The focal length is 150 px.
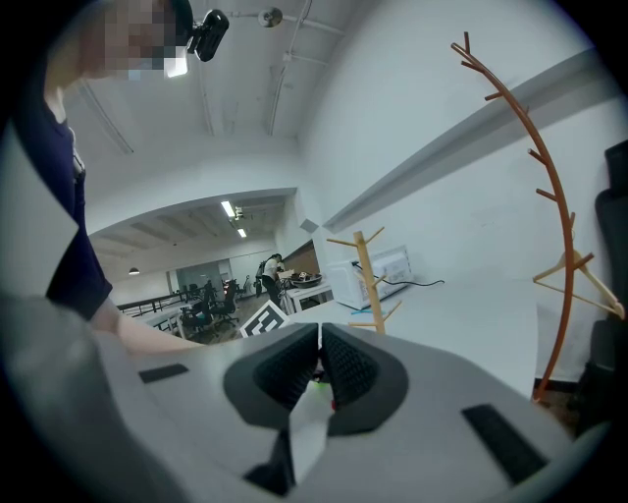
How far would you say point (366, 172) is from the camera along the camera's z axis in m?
1.041

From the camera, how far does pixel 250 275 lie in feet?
16.186

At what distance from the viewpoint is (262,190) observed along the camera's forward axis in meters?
1.859

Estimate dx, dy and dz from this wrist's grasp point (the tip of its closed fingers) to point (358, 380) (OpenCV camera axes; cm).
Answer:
(2.8, 1.8, -4.5)

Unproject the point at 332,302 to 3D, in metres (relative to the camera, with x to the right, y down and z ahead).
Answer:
(0.091, 0.367, 0.953)

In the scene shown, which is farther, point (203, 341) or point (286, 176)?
point (203, 341)

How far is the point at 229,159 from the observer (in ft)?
5.677

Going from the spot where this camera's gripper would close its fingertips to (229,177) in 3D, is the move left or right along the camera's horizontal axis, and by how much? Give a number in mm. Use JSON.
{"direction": "left", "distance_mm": 1202}

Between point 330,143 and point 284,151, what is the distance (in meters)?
1.017

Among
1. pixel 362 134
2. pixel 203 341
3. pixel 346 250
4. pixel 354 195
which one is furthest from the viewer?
pixel 203 341

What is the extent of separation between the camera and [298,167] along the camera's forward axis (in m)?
2.090

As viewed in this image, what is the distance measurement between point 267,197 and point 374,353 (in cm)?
417.5

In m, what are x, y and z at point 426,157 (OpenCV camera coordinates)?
(0.648, -0.540, 0.691)

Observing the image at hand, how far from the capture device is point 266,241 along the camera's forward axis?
5.364 m

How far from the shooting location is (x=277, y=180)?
194.3cm

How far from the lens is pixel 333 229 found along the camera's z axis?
6.521ft

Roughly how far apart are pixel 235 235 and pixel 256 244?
835mm

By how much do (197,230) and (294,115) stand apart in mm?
5031

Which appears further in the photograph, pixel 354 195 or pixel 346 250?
pixel 346 250

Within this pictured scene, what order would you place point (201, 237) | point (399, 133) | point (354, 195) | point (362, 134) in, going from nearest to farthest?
point (399, 133)
point (362, 134)
point (354, 195)
point (201, 237)

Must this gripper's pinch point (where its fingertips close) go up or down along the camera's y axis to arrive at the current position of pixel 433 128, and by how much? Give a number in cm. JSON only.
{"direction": "up", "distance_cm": 65.6}

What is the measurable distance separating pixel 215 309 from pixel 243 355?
152.20 inches

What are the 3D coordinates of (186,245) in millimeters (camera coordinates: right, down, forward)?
(-4759, -80, 4298)

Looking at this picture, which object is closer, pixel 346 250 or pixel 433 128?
pixel 433 128

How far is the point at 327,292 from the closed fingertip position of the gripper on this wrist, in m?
2.181

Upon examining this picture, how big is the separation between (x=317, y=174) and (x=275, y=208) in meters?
2.758

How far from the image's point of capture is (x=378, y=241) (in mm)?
1265
